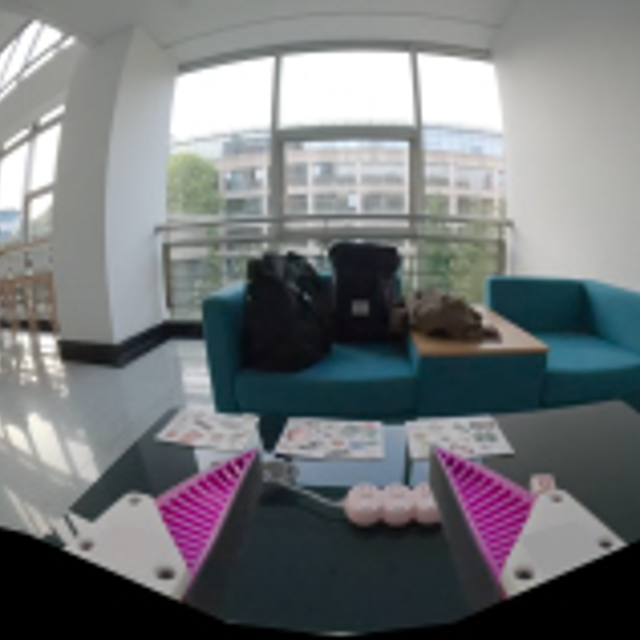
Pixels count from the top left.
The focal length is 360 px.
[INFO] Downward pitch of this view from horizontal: 14°
